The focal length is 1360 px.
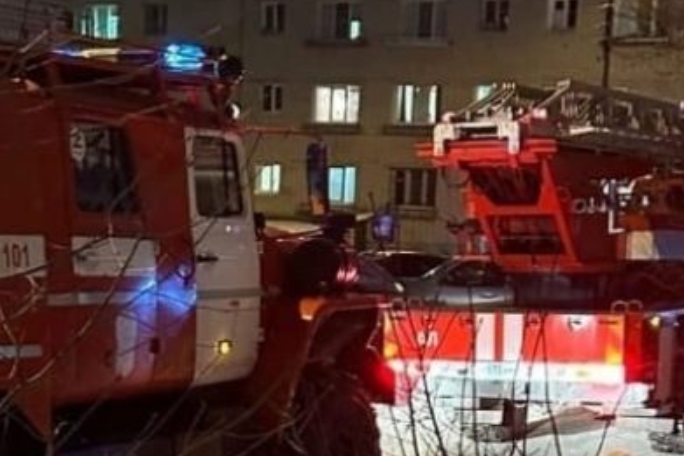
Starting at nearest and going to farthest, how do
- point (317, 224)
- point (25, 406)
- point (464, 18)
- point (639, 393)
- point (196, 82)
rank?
point (25, 406), point (196, 82), point (317, 224), point (639, 393), point (464, 18)

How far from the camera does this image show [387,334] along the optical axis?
34.5 ft

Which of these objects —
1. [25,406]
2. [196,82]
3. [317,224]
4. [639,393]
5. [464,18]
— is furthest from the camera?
[464,18]

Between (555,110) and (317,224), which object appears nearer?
(317,224)

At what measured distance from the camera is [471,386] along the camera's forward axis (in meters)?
11.8

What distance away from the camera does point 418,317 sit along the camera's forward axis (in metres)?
11.1

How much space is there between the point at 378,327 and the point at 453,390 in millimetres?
3497

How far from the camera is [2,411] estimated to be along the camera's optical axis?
97.2 inches

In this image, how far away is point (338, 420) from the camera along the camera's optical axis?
8280mm

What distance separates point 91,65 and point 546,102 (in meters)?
7.20

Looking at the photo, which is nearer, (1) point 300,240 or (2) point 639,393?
(1) point 300,240

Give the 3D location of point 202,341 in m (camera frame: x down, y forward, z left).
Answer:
(0.61, 7.36, 0.76)

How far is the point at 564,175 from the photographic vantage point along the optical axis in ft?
41.4

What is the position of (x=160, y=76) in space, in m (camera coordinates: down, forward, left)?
(-0.74, 6.61, 0.89)

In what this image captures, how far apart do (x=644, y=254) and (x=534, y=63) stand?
72.2 ft

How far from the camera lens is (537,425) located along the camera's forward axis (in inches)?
493

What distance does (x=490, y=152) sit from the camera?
12511 mm

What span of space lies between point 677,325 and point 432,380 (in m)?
2.35

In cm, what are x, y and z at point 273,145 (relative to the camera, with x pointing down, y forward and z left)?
(-193, 3188, 160)

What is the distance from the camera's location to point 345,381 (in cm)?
844

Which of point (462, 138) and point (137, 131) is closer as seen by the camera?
point (137, 131)

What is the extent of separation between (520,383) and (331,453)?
3.94m

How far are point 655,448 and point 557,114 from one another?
336 centimetres
